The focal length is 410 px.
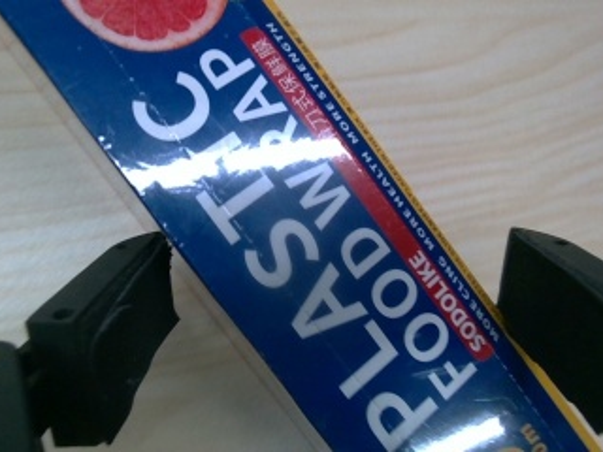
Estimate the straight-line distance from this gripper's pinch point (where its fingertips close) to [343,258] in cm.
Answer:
3.3

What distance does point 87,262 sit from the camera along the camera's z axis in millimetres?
116

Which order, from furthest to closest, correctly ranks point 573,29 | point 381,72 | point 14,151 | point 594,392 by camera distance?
point 573,29 → point 381,72 → point 14,151 → point 594,392

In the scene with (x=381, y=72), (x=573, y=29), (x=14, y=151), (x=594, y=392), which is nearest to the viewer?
(x=594, y=392)

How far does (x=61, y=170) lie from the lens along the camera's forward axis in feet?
0.384

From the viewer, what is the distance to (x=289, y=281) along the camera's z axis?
77 millimetres

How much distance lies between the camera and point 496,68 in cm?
18.2

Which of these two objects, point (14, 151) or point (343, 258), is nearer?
point (343, 258)

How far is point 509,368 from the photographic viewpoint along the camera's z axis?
0.250 ft

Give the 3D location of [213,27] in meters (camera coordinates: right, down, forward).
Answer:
(-0.017, -0.039, 0.080)

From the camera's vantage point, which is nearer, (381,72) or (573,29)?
(381,72)

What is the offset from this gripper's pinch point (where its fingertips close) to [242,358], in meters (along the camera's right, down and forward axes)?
(-0.026, 0.033, 0.012)

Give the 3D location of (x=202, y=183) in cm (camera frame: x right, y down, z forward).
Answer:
(-1.8, -0.8, 7.5)

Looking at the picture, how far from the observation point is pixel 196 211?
7.3 cm

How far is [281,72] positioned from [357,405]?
0.067m

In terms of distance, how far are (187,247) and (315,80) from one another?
43mm

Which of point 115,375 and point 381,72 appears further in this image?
point 381,72

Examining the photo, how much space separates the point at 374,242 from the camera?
8.3 cm

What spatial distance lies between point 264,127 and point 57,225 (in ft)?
0.241

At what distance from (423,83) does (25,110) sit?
0.141 meters

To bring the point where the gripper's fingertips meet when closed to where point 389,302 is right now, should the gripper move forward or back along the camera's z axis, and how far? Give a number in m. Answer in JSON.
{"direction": "back", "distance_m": 0.031}

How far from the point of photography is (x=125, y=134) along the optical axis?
7.2 cm

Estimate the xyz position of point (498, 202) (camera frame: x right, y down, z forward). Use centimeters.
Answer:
(8.1, -1.0, 17.0)

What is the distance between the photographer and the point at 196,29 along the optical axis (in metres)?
0.079

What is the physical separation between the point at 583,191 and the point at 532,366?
0.479ft

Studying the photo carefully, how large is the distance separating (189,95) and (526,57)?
0.582 feet

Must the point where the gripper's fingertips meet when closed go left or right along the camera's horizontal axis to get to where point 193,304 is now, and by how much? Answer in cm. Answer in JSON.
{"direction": "left", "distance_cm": 4.1}
